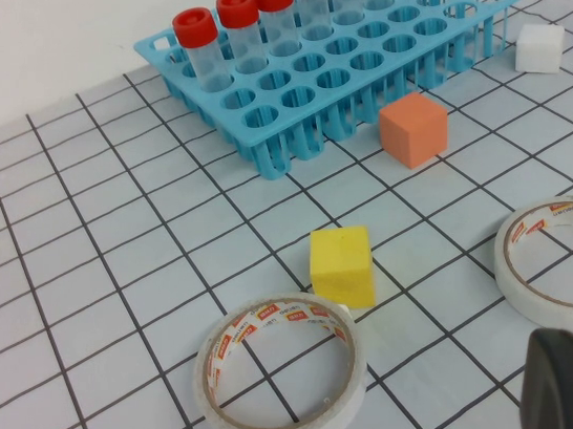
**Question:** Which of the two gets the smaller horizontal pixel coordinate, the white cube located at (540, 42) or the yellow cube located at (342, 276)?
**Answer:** the yellow cube

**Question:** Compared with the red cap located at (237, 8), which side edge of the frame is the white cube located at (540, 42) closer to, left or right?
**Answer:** right

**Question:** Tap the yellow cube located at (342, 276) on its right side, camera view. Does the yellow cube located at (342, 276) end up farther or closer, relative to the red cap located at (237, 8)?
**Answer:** closer

